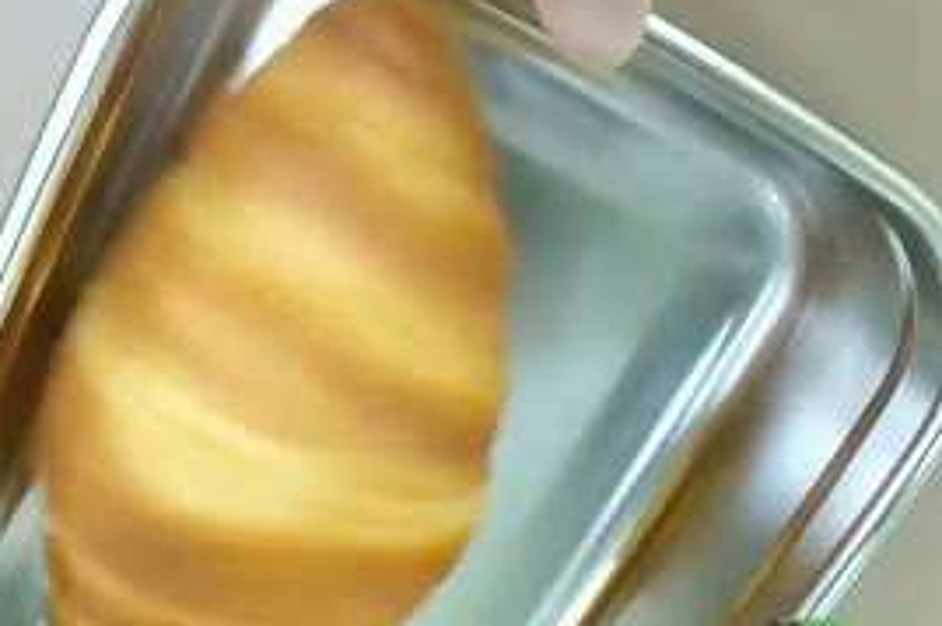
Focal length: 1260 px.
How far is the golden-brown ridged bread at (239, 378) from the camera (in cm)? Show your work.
Real size ≈ 6.3 cm
Edge pixels: (52, 372), (504, 388)
Size in the image = √((504 − 52)² + (388 − 372)²) = 452 px
Depth = focal length × real size ÷ size in the image = 1260 × 6.3 ÷ 452 = 17.6 cm
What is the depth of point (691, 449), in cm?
22.0
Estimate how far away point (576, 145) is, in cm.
20.3
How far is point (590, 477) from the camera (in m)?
0.23
